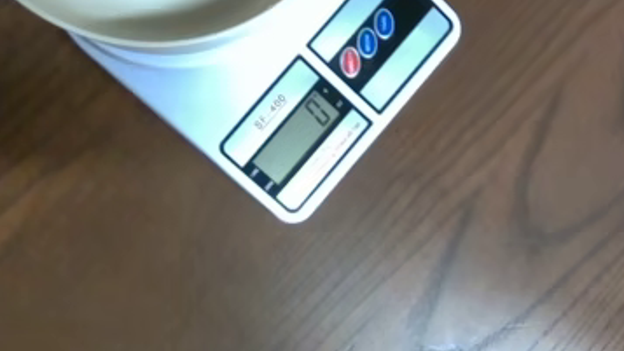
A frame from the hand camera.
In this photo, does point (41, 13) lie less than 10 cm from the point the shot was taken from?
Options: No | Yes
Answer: No
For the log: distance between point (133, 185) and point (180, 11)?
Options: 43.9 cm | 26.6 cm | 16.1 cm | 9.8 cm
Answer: 9.8 cm
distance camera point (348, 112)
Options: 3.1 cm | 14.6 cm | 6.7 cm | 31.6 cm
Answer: 31.6 cm
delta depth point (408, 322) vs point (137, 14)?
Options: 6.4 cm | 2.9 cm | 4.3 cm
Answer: 4.3 cm
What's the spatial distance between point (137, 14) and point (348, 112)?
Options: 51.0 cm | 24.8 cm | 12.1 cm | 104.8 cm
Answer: 12.1 cm
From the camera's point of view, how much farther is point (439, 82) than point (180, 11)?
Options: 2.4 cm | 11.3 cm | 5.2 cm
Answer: 5.2 cm
